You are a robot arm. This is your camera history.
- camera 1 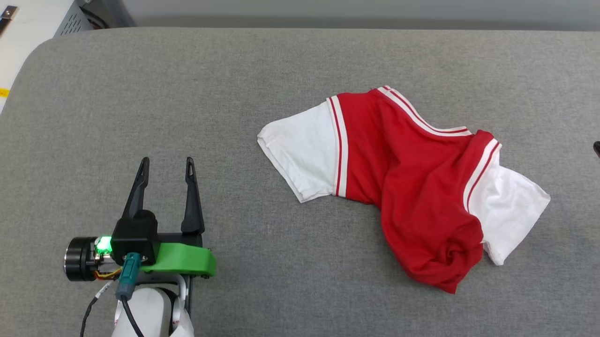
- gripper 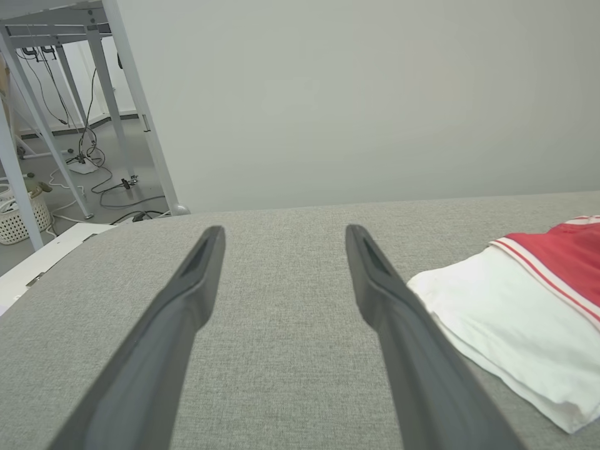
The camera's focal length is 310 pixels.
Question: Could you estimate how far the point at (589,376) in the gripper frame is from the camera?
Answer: 19.1 cm

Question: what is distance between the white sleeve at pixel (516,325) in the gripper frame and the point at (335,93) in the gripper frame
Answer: 43.7 cm

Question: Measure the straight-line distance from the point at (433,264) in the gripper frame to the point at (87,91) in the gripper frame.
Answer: 297.5 cm

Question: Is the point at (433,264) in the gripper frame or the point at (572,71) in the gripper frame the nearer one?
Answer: the point at (433,264) in the gripper frame

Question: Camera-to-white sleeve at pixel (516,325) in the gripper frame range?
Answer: 22.4 cm

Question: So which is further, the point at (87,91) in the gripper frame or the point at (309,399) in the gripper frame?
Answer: the point at (87,91) in the gripper frame

